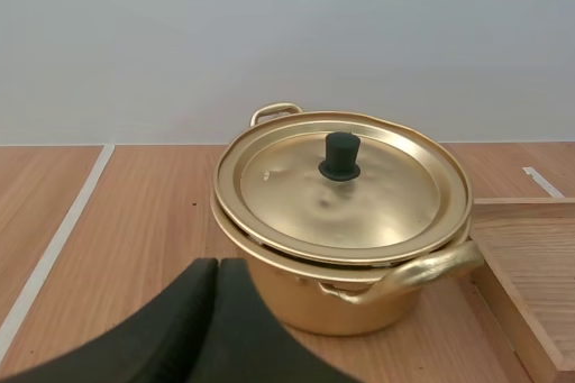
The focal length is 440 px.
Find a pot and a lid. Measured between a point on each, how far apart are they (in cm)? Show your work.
Pot: at (345, 208), depth: about 26.5 cm
Lid: at (373, 192), depth: about 27.8 cm
Offset across the image: about 2.2 cm
Depth offset = 27.8 - 26.5 = 1.3 cm
Straight-line distance = sqrt(offset across the image^2 + depth offset^2) = sqrt(2.2^2 + 1.3^2) = 2.6 cm
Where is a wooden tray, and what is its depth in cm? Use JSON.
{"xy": [547, 282], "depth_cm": 30.3}
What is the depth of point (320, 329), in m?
0.267
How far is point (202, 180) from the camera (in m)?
0.433
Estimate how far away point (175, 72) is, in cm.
45.5
